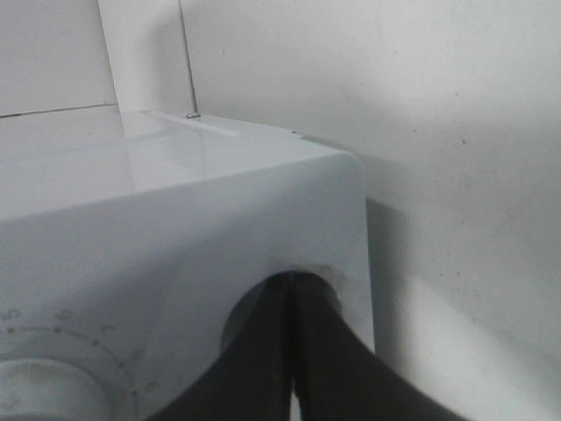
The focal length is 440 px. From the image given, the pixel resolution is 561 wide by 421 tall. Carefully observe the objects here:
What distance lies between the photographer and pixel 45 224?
88mm

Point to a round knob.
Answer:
(241,320)

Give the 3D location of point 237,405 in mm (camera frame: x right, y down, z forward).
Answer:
(-6, 29, 61)

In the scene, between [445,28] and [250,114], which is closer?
[445,28]

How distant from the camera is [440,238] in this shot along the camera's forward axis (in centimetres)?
11.9

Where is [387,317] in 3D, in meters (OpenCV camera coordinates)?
(0.036, 0.042, 0.149)

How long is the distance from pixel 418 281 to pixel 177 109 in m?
0.30

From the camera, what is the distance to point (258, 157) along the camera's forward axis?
121mm

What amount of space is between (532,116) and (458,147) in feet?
0.07

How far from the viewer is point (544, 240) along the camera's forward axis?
0.09m

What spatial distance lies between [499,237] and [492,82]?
0.04 meters

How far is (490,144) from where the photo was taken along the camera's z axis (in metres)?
0.10

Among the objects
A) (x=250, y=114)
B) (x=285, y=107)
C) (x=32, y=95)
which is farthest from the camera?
(x=32, y=95)

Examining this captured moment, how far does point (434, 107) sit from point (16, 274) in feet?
0.34

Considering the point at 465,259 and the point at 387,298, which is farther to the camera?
the point at 387,298

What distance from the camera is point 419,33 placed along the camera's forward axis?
114 millimetres

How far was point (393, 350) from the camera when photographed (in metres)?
0.15

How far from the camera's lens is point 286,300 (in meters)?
0.10
